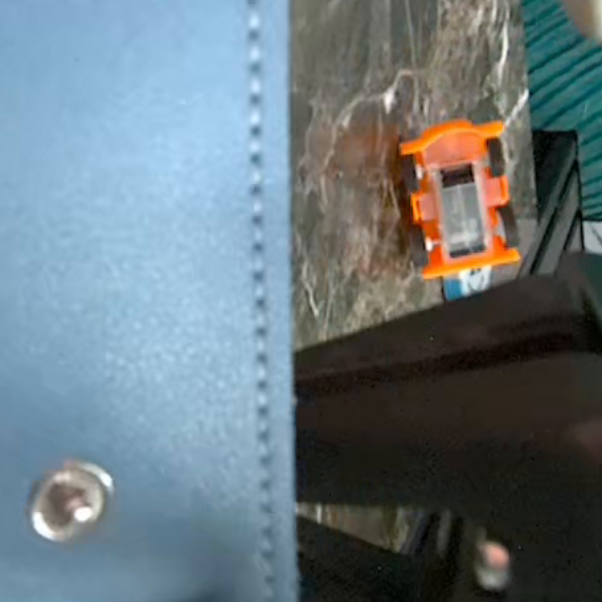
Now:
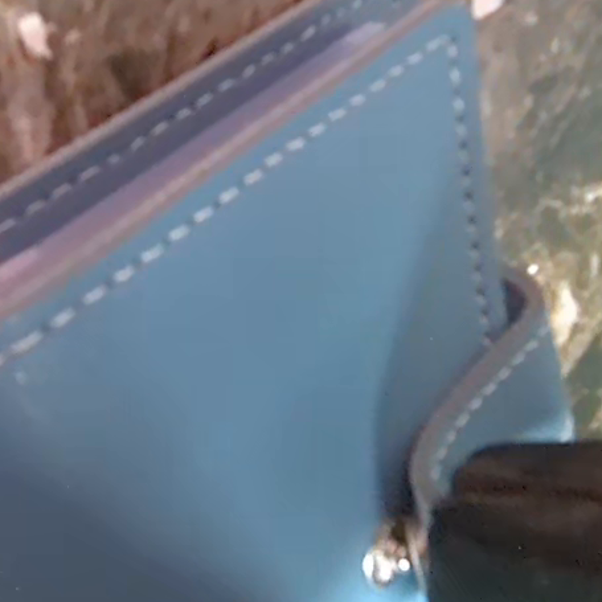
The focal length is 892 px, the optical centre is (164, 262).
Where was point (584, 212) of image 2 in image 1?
hidden
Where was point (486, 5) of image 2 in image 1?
out of view
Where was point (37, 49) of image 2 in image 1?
out of view
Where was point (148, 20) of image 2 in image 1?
out of view
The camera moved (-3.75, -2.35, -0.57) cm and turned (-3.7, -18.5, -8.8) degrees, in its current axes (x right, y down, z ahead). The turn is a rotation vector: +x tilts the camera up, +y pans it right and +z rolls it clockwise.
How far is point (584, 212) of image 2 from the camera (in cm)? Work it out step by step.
In image 1: hidden, so can't triangulate
Estimated depth ≈ 14.3 cm
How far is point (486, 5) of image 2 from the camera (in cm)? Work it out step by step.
In image 1: out of view, so can't triangulate
Estimated depth ≈ 11.9 cm
